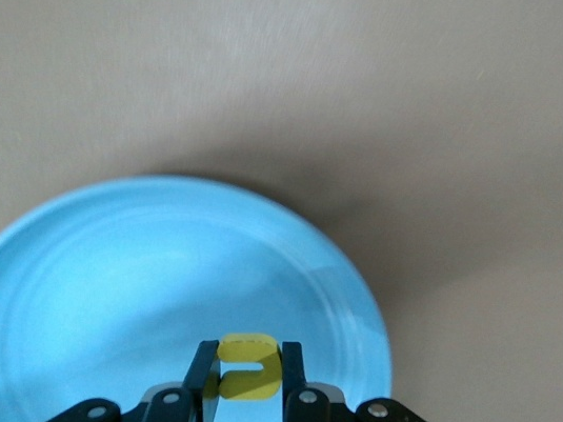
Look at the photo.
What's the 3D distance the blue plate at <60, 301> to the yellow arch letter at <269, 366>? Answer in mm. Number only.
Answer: 104
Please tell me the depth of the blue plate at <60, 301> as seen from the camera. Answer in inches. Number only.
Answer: 7
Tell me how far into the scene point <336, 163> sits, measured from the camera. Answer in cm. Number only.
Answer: 19
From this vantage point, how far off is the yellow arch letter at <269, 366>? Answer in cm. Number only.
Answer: 15
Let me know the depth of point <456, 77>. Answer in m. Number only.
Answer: 0.18
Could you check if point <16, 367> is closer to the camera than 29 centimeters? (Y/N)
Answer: Y
